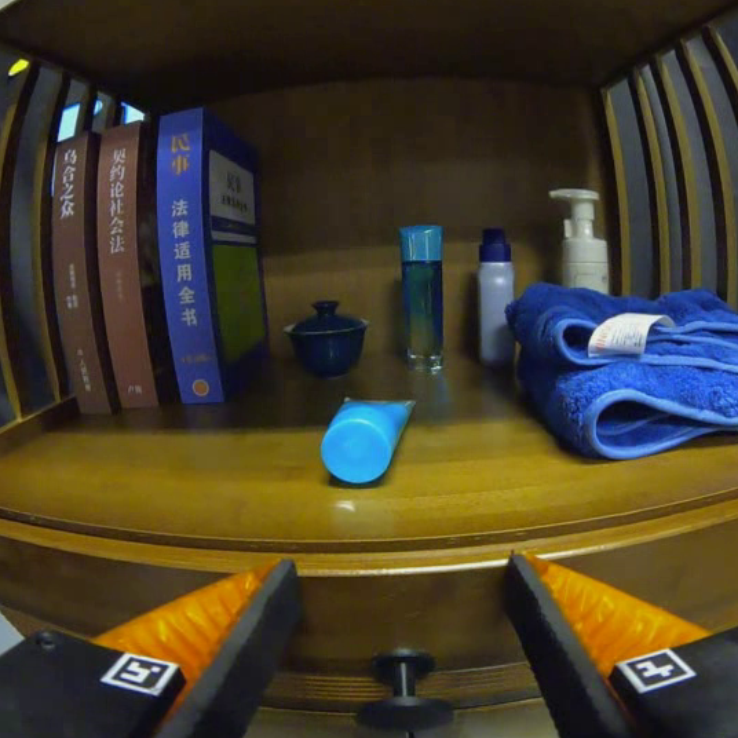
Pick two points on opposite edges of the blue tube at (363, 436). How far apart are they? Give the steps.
Physical span ≈ 3.1 cm
Edges: (329, 423), (396, 450)
Span in pixels = √((396 − 329)² + (450 − 423)²) = 72 px
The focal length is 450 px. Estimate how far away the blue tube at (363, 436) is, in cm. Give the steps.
Depth = focal length × physical span ÷ span in pixels = 450 × 3.1 ÷ 72 = 19.4 cm
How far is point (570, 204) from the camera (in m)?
0.38
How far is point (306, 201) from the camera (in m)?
0.45
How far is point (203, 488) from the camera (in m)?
0.19
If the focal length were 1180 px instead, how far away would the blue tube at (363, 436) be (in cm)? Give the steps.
Depth = focal length × physical span ÷ span in pixels = 1180 × 3.1 ÷ 72 = 50.8 cm
